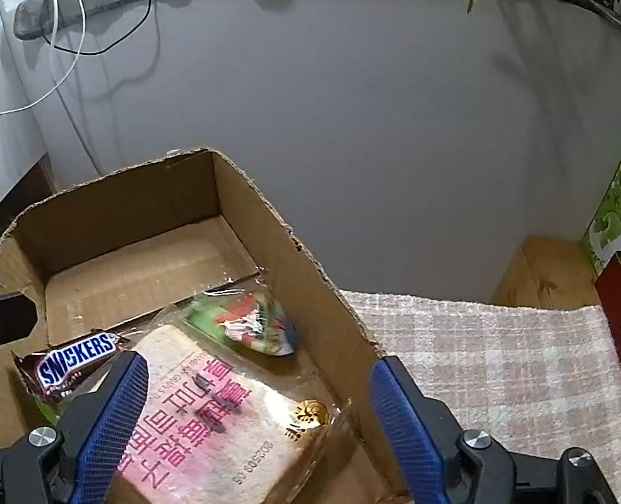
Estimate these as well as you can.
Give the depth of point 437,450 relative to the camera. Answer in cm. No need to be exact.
7 centimeters.
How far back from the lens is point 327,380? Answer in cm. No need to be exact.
20 centimeters.
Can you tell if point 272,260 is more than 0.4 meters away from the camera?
Nope.
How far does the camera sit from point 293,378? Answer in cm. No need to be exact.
21 centimeters.
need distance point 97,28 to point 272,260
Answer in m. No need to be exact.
0.53 meters.
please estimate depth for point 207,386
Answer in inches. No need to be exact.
6 inches.
